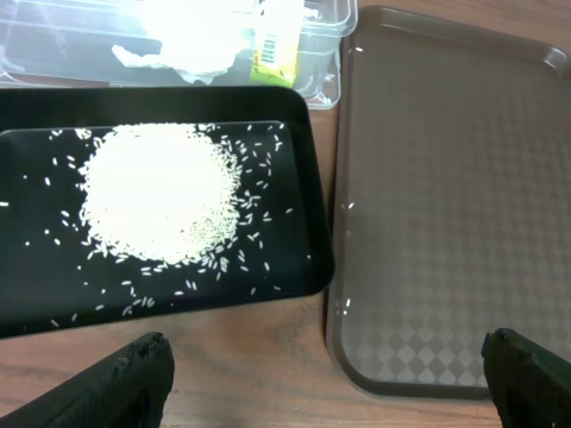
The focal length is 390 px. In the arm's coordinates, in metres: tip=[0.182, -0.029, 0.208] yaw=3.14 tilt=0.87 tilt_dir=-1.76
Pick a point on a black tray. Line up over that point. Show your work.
Black tray: pixel (17, 290)
Spot straight below the gripper: (262, 366)
Error right in the image ≈ -0.180 m
Error up in the image ≈ 0.049 m
Image right, in the arm's axes = (cos(yaw), sin(yaw)) = (cos(3.14), sin(3.14)) = (-1.000, 0.002)
Image up, in the arm's axes = (-sin(yaw), cos(yaw)) = (-0.002, -1.000)
Move = error right · image right + error up · image up = -0.180 · (-1.000, 0.002) + 0.049 · (-0.002, -1.000) = (0.180, -0.049) m
New position = tip + move = (0.182, -0.029) + (0.180, -0.049) = (0.362, -0.078) m
Length of the move = √(0.180² + (-0.049)²) = 0.187 m
Lined up before the move (within 0.02 m)? 0.187 ≥ 0.02, so no
